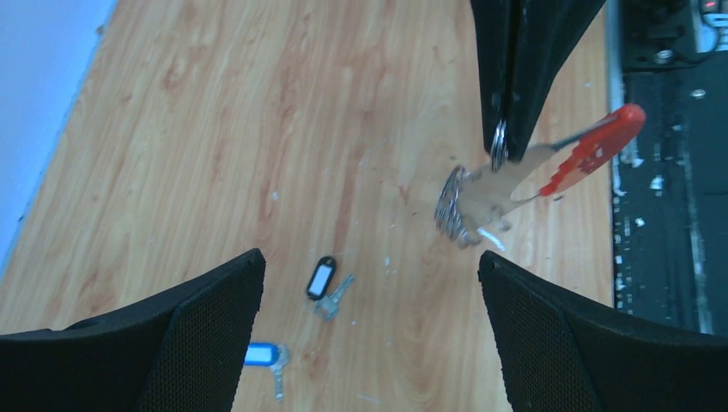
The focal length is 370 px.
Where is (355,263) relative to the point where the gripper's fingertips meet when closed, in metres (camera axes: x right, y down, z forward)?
(-0.015, 0.037, 0.240)

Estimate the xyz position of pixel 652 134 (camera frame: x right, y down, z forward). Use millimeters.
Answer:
(284, -76, 370)

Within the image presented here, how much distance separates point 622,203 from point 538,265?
4.03 inches

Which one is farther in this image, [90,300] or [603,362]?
[90,300]

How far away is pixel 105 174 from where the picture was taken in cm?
48.9

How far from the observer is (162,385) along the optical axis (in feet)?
0.259

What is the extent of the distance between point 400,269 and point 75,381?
1.089ft

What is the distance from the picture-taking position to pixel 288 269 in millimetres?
401

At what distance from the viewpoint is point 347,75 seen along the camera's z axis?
0.462 meters

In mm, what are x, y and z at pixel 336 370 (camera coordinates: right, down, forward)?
(-33, 157, 361)

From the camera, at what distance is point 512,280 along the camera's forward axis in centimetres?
11.4

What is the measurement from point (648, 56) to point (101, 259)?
0.668 meters

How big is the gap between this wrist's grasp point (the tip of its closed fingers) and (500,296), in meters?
0.052

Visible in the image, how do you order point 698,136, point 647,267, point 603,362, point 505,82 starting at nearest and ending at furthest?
1. point 603,362
2. point 505,82
3. point 647,267
4. point 698,136

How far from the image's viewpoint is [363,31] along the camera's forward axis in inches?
18.85

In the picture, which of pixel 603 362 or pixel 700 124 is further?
pixel 700 124

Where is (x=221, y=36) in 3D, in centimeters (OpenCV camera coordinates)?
(-21.3, -24.7, 52.4)

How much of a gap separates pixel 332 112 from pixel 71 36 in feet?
1.456

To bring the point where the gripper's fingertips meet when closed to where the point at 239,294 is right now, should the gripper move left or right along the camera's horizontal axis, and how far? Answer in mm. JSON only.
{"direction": "left", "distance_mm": 43}

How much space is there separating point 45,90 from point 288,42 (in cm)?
36.3

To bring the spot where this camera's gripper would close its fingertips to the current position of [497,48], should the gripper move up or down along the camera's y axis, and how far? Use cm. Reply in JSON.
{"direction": "up", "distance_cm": 5.9}

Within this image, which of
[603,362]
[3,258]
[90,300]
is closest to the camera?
[603,362]

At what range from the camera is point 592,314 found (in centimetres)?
8.3

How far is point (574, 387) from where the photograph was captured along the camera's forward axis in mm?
79

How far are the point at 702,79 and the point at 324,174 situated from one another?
406 mm

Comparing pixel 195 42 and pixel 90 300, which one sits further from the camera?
pixel 195 42

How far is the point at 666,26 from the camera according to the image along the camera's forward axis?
39.5 centimetres
